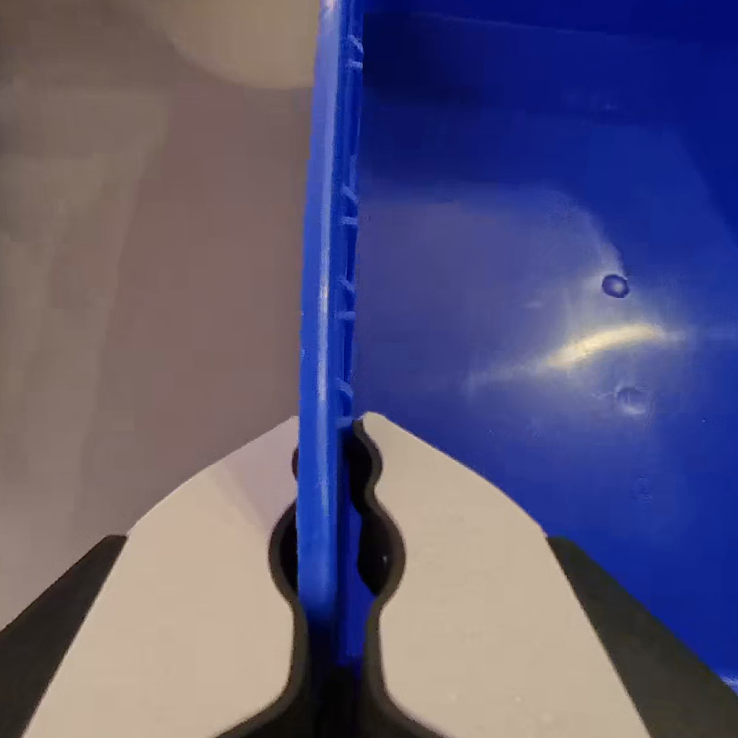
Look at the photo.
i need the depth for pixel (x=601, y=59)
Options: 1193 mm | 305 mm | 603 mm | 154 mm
305 mm
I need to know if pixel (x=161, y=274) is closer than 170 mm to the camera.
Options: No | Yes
No
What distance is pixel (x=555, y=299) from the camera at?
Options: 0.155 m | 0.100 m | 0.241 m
0.241 m
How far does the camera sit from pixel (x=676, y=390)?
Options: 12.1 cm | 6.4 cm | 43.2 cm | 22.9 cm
22.9 cm
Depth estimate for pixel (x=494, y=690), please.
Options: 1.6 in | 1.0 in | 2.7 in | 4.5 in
2.7 in
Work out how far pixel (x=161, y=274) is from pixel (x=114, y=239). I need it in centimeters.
2.1 cm
